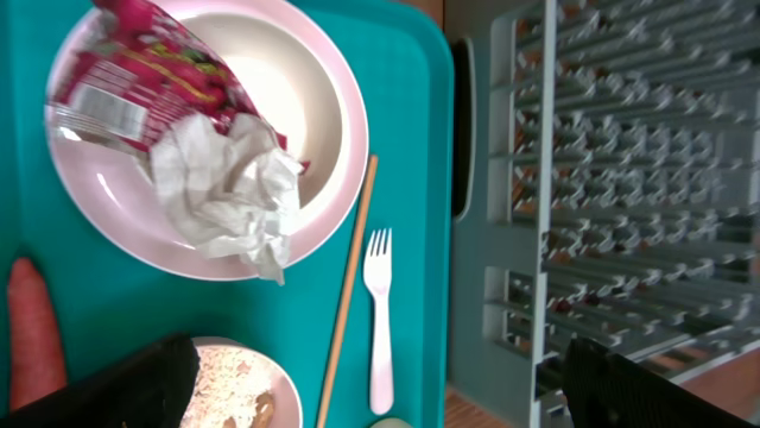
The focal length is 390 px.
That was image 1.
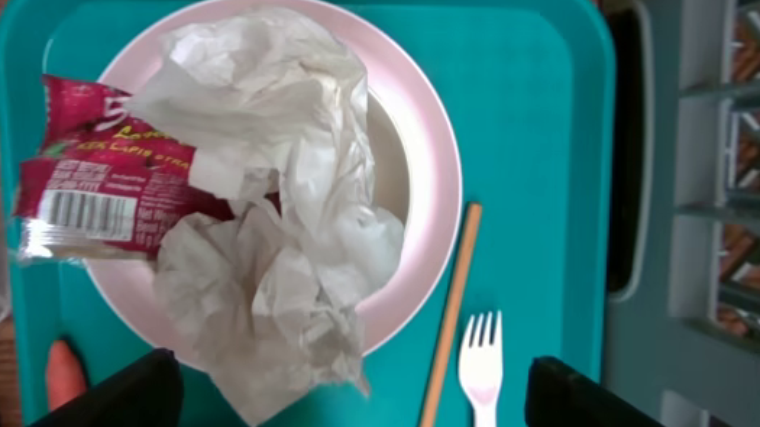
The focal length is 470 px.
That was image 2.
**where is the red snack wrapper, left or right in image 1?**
left

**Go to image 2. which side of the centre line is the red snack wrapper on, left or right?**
left

